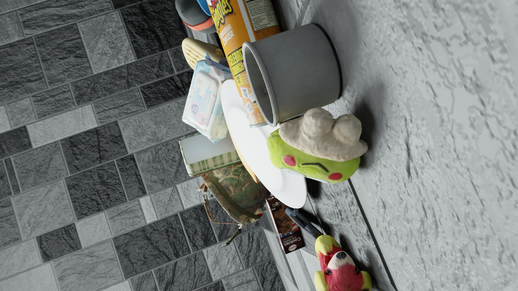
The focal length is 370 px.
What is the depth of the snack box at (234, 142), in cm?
79.0
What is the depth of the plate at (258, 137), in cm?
61.7
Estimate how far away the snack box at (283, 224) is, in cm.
88.0
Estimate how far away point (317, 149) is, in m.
0.320
